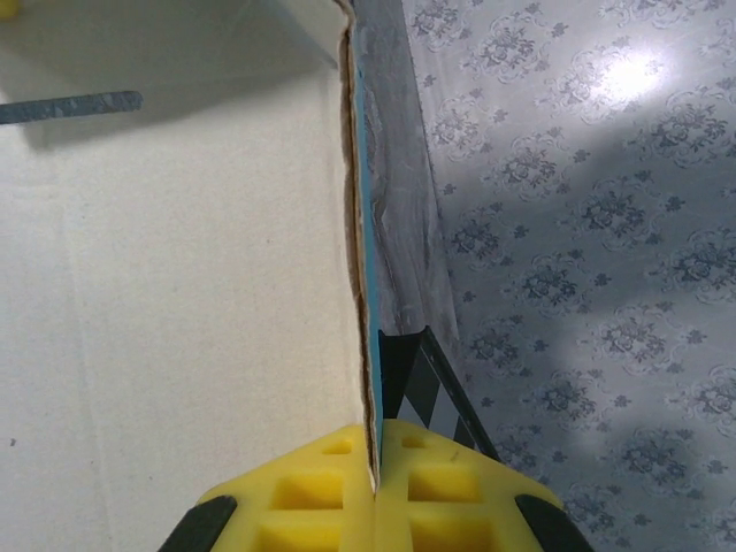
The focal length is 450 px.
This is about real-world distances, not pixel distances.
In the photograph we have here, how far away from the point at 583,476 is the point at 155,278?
1.551 feet

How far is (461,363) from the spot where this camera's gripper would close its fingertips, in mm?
403

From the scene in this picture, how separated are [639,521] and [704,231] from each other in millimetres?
278

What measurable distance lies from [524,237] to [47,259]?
0.41 m

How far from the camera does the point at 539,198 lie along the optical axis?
433 mm

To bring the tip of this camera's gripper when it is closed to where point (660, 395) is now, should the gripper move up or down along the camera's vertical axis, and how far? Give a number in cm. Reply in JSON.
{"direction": "down", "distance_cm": 7.2}

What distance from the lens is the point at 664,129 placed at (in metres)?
0.38

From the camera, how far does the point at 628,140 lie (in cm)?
39.1

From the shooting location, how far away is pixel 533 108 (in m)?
0.43

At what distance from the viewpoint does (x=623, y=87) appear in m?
0.39

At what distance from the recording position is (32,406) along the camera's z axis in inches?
4.48

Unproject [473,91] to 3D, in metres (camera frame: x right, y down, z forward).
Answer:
(0.105, -0.187, 0.451)

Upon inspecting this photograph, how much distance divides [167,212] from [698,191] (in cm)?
42.2

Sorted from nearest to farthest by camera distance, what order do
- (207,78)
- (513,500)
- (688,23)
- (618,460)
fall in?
(513,500), (207,78), (688,23), (618,460)

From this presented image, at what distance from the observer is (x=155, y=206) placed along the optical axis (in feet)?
0.35

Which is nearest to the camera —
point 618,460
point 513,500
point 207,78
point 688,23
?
point 513,500

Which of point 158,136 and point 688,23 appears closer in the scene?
point 158,136

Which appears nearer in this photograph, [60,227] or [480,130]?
[60,227]

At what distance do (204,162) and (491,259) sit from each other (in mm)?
395

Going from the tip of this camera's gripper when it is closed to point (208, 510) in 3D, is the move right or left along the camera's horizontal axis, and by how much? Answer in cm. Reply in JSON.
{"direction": "left", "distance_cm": 2.3}

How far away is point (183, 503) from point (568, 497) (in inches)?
18.12

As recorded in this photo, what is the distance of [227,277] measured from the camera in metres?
0.11

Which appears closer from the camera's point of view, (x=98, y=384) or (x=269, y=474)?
(x=269, y=474)

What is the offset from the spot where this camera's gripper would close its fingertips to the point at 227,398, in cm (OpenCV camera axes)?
(-3.5, -0.6, 1.4)

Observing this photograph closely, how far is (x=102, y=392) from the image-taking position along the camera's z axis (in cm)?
11.2

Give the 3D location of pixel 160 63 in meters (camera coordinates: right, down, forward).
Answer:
(-0.050, -0.051, 0.106)

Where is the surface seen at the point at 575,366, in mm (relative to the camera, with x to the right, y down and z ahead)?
(201, 88, 436)
